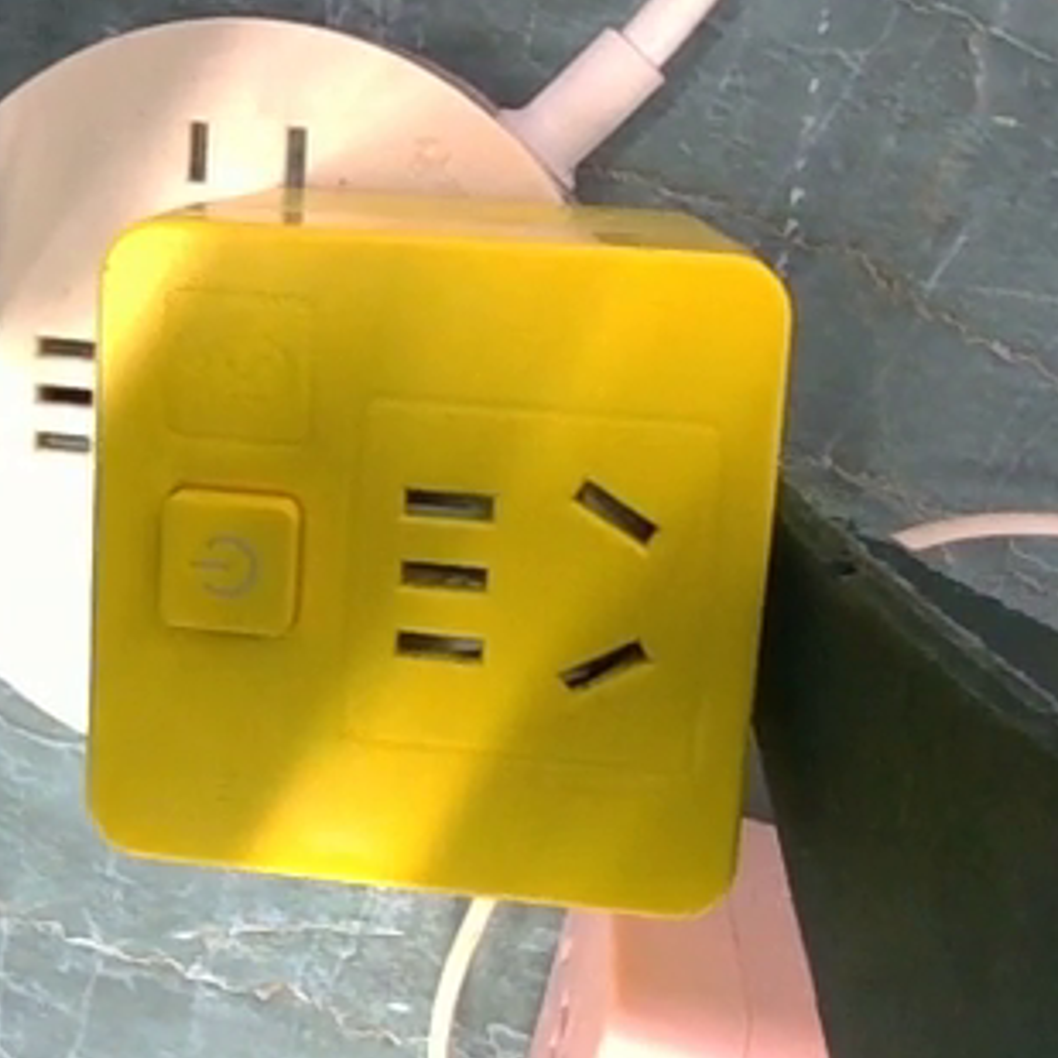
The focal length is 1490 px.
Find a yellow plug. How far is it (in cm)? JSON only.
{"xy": [443, 392], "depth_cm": 12.5}
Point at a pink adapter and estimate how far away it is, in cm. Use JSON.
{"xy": [672, 1052], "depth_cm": 16.4}
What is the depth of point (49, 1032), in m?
0.242
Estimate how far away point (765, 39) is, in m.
0.204
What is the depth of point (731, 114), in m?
0.206
